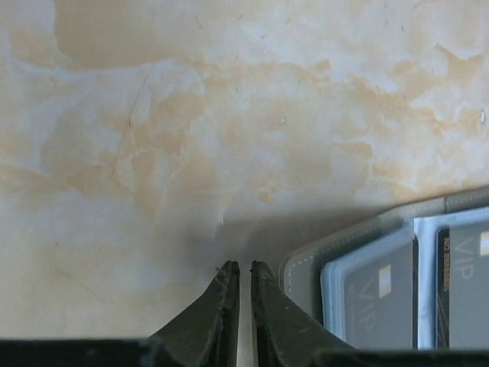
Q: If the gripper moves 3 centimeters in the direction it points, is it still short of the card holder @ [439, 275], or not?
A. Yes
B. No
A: B
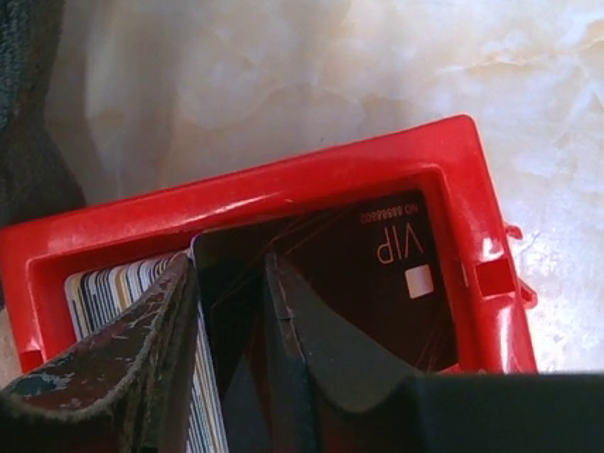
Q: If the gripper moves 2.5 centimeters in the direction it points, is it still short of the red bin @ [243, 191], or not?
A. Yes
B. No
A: B
